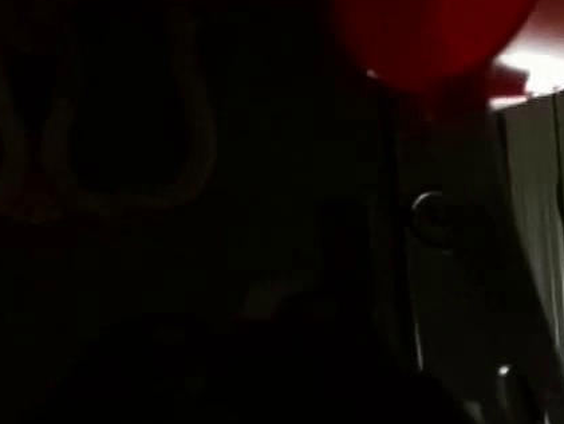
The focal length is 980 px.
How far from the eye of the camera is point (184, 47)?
4.143 ft

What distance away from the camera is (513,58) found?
0.16 meters

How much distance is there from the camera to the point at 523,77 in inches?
6.52

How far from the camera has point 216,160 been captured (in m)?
1.26

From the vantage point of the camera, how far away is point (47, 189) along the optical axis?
127.4cm

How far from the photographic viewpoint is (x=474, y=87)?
0.16 metres

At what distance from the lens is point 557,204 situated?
116.5 centimetres

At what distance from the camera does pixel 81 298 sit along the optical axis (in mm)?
1285
